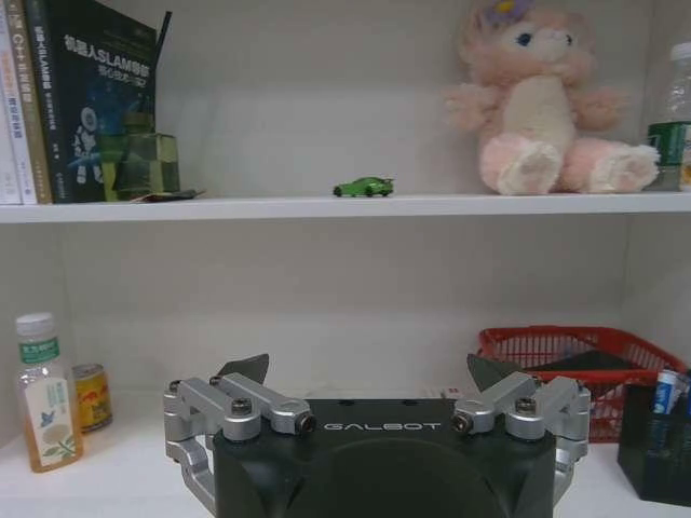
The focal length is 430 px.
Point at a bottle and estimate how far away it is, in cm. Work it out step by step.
Pixel: (46, 393)
Edge pixels: (35, 314), (57, 467)
Span in pixels = √((57 − 35)² + (467 − 314)²) = 155 px
True span ≈ 20.5 cm
Distance = focal length × true span / span in pixels = 430 × 20.5 / 155 = 56.9 cm
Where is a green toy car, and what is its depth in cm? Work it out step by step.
Pixel: (370, 186)
Edge pixels: (336, 187), (392, 187)
Span in pixels = 392 − 336 = 56 px
True span ≈ 7.3 cm
Distance = focal length × true span / span in pixels = 430 × 7.3 / 56 = 56.1 cm
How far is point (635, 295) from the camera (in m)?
0.68
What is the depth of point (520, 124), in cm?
54.6
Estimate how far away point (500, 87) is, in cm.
57.4
